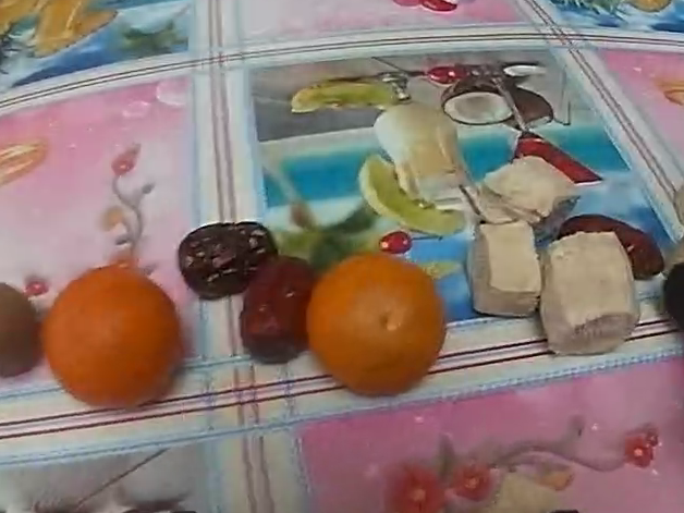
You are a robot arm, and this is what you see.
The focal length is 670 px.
How wide does the small orange fruit near (378,325) measure? Use mm. No need to be exact. Number only.
Answer:
30
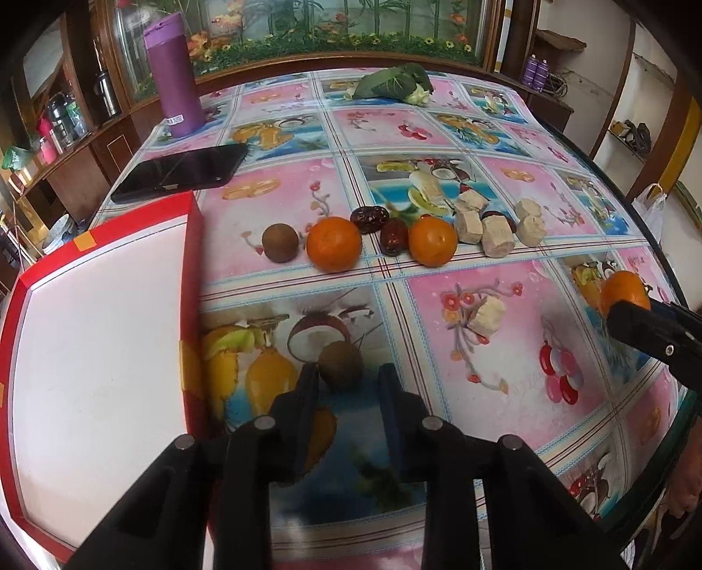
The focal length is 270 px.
How wide does the round brown fruit near (281,242) measure? Use mm. No need to be exact. Number only.
Answer:
22
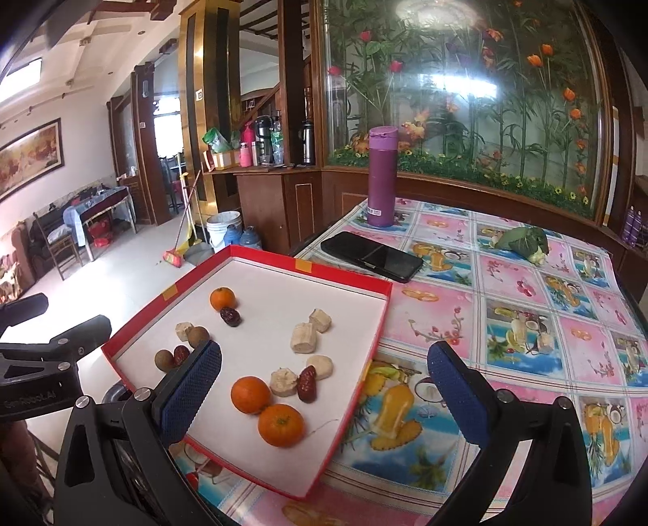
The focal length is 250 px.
How wide does the pale chunk near (304,335) measure? Use mm. No need to be exact. Number only.
Answer:
24
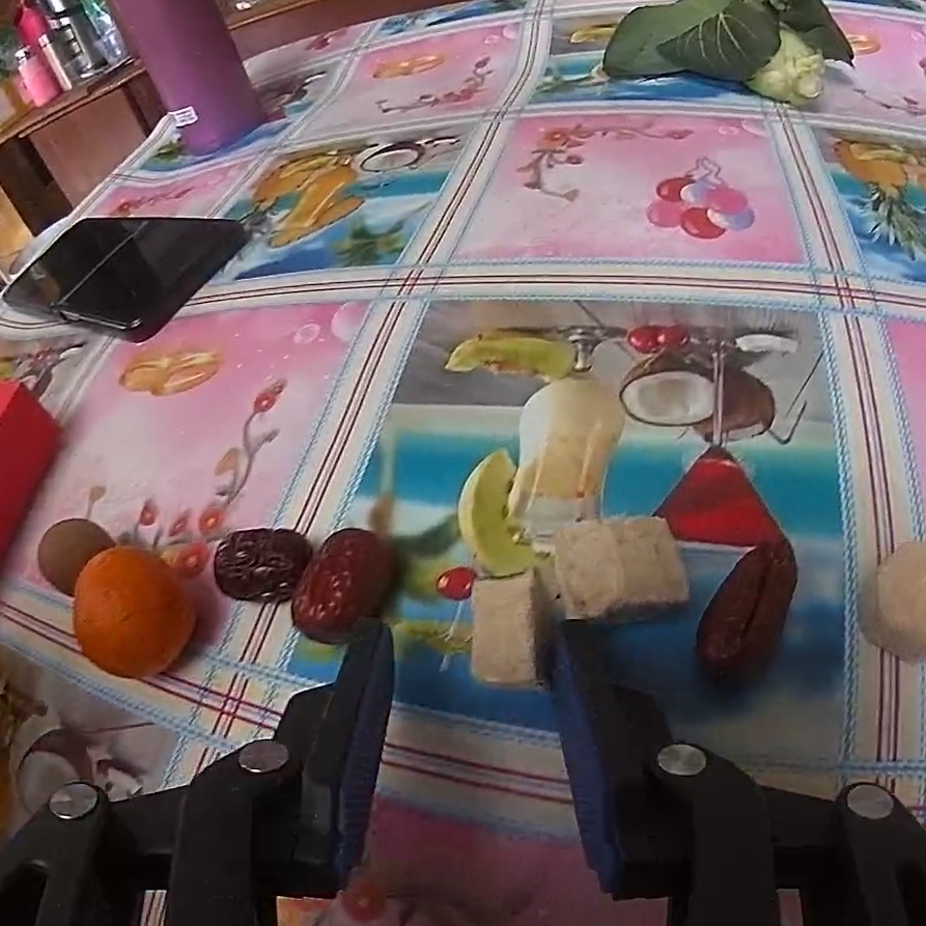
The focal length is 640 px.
How wide does the date near (345,584) measure? Use mm. No need to be exact. Number only.
Answer:
18
